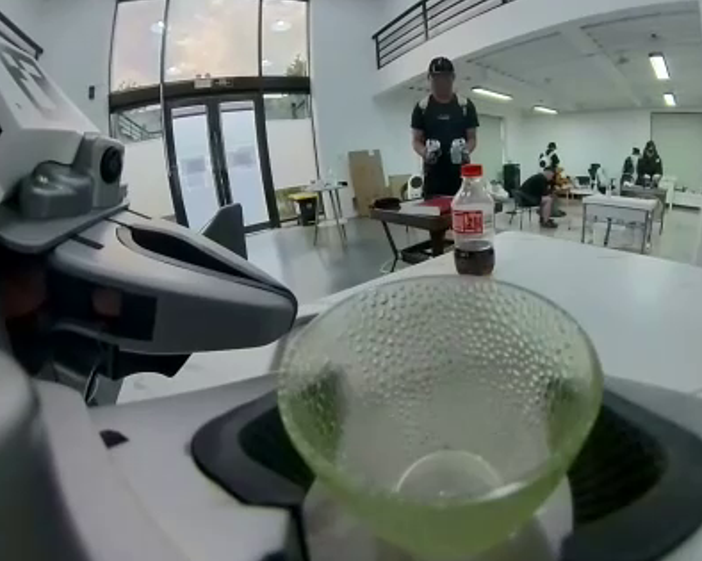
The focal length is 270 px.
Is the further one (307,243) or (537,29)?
(307,243)

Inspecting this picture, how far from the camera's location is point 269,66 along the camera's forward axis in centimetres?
990.7

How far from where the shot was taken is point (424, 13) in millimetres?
7023

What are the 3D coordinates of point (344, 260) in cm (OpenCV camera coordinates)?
(-18.4, -54.4, 768.1)

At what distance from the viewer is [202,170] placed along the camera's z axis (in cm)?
1067.4

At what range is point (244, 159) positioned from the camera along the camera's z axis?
36.626ft

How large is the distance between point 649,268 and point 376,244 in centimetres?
800.1

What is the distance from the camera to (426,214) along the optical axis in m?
2.956

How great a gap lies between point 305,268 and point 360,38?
11.175 m

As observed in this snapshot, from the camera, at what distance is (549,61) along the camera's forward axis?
5.356m

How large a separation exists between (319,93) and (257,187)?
497.9 cm

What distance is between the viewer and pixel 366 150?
39.395 feet

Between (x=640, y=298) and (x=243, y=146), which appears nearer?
(x=640, y=298)

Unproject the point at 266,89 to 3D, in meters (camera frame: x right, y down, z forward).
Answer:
(-4.132, -7.879, 10.209)

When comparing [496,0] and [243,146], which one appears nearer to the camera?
[496,0]

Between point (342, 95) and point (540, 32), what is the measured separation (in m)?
8.917

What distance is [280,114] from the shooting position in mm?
11024

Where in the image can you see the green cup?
[437,383]
